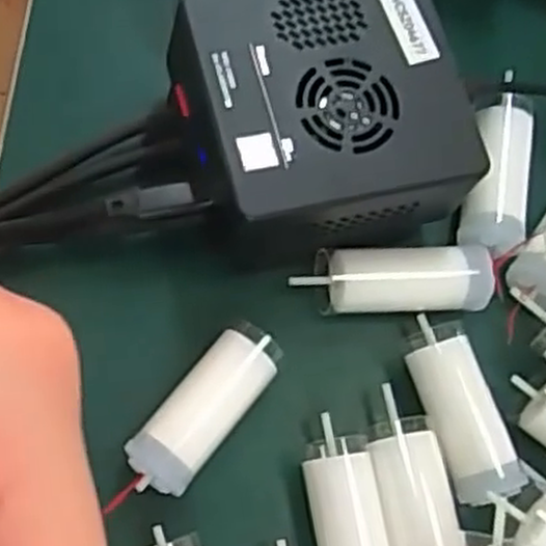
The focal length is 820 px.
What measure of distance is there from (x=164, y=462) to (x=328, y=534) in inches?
1.99

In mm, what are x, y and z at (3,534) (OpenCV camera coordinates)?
(-33, 32, 97)

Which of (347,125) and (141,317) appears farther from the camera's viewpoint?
(141,317)

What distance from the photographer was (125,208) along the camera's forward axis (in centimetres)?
23.9

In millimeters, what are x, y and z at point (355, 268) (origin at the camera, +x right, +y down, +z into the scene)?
(26, -1, 259)

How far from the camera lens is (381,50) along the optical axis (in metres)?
0.25

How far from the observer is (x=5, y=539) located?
0.10 metres

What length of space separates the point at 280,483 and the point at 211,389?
1.54 inches

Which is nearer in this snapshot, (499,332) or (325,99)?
(325,99)

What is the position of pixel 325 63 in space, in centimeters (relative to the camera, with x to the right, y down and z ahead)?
(1.5, -6.0, 24.0)

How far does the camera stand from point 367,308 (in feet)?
0.86

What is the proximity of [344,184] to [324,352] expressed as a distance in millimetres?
59

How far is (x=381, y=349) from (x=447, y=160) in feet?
0.21

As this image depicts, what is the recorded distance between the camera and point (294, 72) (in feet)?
0.78

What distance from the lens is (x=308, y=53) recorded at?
0.24m

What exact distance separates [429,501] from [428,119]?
10.9 cm

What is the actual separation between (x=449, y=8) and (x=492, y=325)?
13.4 centimetres

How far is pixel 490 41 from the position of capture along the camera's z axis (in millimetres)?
336

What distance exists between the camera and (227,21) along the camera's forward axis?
0.24 meters

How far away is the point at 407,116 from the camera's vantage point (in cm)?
24.0

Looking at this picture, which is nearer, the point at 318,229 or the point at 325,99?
the point at 325,99
